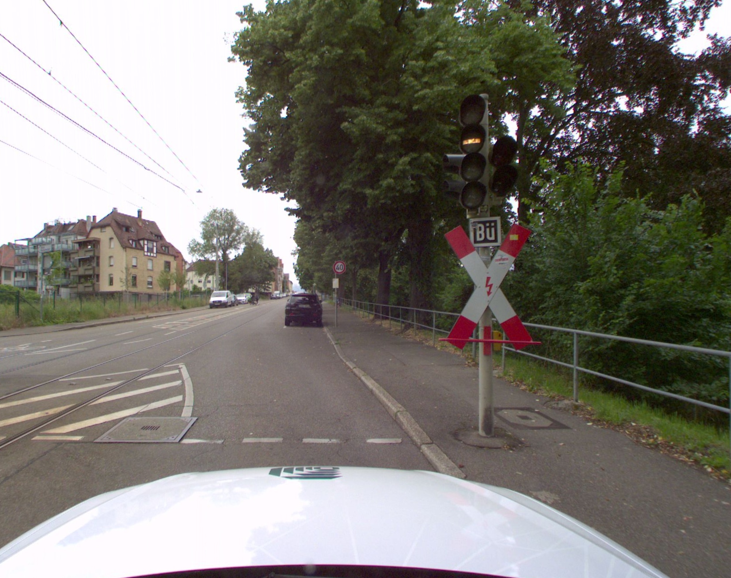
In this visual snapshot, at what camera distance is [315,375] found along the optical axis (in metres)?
8.05

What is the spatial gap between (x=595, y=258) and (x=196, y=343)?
10275 mm

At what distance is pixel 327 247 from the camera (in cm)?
3243

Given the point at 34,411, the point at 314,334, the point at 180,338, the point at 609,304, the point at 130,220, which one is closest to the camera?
the point at 34,411

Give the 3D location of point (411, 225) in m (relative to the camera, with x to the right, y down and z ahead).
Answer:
(1.39, -2.07, 14.93)

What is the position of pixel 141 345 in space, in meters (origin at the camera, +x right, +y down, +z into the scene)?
(-6.67, 1.65, 11.84)

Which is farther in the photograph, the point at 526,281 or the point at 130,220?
the point at 130,220

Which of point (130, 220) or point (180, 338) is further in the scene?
point (130, 220)

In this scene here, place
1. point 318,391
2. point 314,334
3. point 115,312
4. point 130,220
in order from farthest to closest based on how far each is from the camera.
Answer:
point 130,220
point 115,312
point 314,334
point 318,391

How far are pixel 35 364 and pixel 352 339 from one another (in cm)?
860

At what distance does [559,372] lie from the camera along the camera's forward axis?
800cm

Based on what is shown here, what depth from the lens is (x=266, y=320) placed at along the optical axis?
24.3 m

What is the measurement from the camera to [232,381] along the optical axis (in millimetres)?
7249

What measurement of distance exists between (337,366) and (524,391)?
397 centimetres

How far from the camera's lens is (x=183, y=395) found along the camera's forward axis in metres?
6.04

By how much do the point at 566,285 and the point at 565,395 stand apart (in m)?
2.92

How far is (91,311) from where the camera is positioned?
73.8 feet

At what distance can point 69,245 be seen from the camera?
70240mm

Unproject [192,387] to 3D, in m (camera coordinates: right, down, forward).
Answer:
(-2.81, 1.58, 6.58)

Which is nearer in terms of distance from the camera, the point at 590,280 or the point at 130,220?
the point at 590,280

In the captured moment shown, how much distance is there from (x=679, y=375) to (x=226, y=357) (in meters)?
8.49

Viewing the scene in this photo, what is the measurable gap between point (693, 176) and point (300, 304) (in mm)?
13917

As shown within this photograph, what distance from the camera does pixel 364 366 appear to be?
8660 mm
